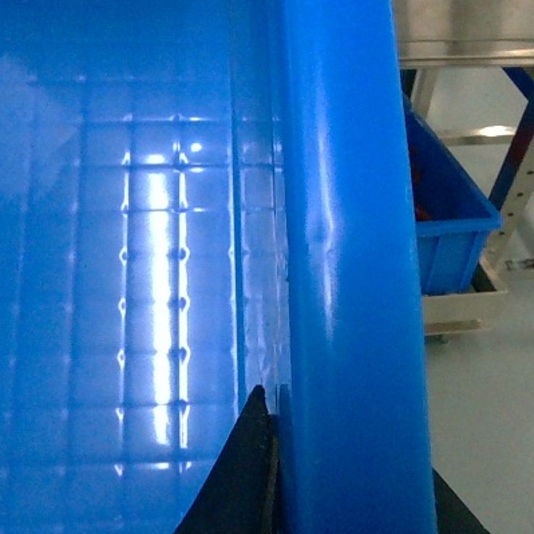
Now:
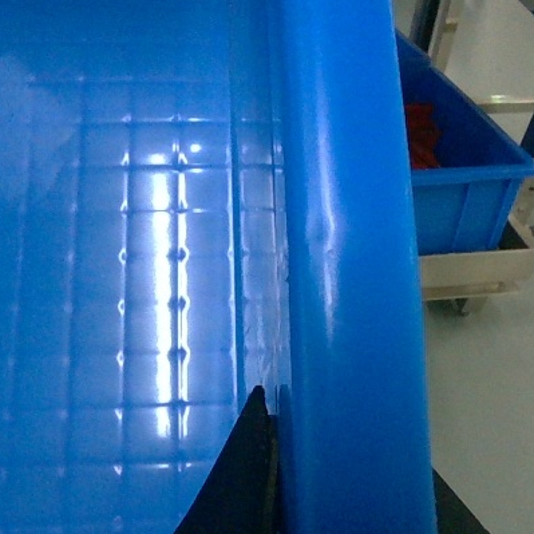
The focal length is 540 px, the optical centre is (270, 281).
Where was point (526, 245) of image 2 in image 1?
[495, 288]
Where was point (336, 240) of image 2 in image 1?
moved
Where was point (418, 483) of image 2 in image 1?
on the gripper
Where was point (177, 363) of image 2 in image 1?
moved
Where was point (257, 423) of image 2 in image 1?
on the gripper
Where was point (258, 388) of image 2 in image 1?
on the gripper
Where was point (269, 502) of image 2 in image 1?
on the gripper
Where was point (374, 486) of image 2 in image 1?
on the gripper
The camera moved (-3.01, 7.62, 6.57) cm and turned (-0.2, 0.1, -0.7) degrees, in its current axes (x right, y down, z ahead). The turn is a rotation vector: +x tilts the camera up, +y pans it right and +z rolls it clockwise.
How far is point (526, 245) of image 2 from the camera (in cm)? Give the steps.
Same point in image 1: (495, 288)
Lens distortion: small
Corrected for the turn = (495, 288) rotated by (0.2, -0.1, 0.7) degrees = (494, 289)
Parallax in y = 289 − 245 = 44 px
Pixels from centre = 289 − 281 = 8 px
Depth = (focal length × move down − pixels from centre × move ahead) / parallax = (540 × 7.62 − 8 × 6.57) / 44 = (4114.8 − 52.56) / 44 = 4062.24 / 44 = 92.3 cm
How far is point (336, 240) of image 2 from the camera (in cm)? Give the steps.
Same point in image 1: it moved, so can't triangulate
Depth by eye ≈ 6.9 cm
